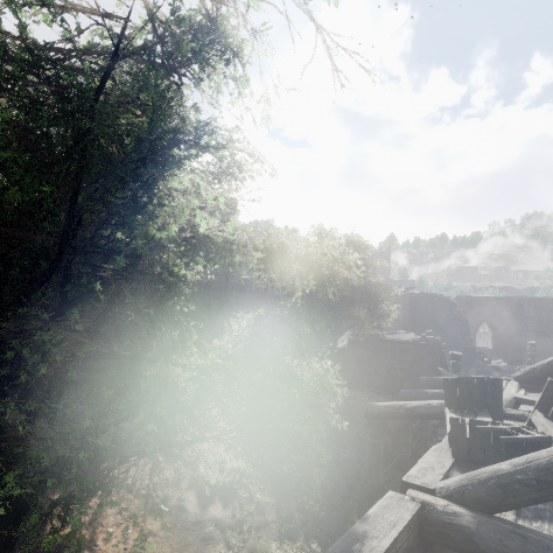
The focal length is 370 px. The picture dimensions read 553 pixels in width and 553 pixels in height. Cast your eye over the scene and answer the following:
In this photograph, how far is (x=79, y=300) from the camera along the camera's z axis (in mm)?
3733

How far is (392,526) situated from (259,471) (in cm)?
591

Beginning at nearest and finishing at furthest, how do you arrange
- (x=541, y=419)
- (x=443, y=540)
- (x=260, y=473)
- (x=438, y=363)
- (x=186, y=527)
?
(x=443, y=540), (x=541, y=419), (x=186, y=527), (x=260, y=473), (x=438, y=363)

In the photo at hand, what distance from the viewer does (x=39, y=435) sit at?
302cm

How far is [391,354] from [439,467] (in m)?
13.0

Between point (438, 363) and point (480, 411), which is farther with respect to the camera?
point (438, 363)

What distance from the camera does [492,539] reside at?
137 inches

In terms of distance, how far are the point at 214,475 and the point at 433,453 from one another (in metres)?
4.72

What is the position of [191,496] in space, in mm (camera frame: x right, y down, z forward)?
(-1752, 4580, 7532)

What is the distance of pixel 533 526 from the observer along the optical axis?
3.79 metres

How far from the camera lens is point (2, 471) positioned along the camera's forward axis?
10.4ft

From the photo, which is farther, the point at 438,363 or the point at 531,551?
the point at 438,363

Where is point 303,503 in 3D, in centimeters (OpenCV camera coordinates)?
(61, 509, 808)

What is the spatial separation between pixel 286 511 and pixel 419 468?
13.8 ft

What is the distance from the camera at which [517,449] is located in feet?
15.9

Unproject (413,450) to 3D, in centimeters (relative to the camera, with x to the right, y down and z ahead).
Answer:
(461, 592, 1223)

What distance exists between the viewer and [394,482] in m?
10.2

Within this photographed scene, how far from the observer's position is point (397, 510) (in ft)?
12.4

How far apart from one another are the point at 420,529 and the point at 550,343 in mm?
43178

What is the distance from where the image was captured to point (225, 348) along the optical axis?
14.5 ft

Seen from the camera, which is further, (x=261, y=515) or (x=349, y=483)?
(x=349, y=483)

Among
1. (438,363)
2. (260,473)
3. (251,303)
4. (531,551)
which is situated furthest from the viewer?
(251,303)

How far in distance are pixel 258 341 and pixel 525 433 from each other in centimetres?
382
